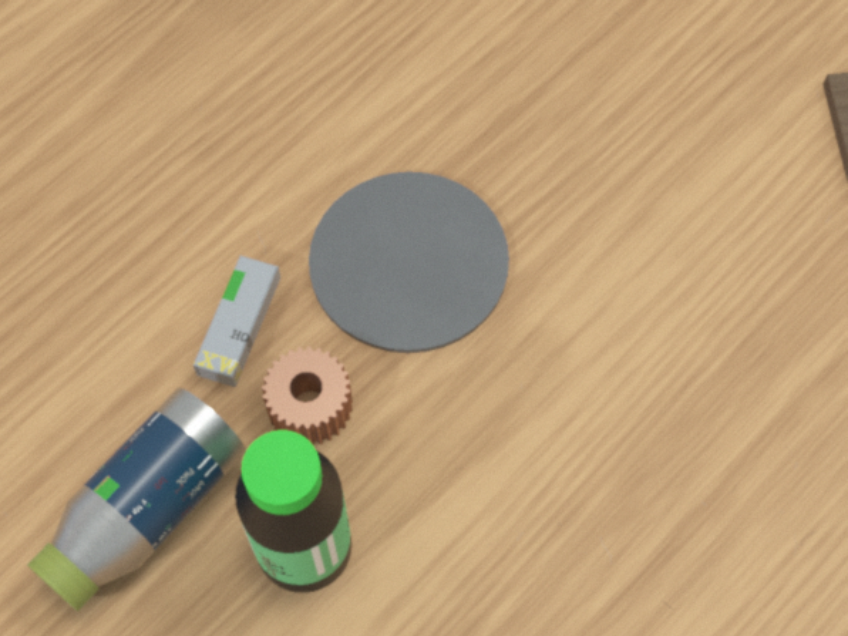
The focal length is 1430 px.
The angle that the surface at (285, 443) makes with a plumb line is 90 degrees.
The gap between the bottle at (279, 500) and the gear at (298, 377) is 1 inch.
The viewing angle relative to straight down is 25 degrees.
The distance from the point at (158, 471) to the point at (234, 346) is 3 inches.
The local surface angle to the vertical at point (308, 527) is 22 degrees.
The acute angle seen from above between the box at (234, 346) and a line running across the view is 72 degrees.
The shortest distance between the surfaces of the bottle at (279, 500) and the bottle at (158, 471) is 1 inch.
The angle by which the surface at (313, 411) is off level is 0 degrees.
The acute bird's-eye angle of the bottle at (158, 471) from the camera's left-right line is 50 degrees.
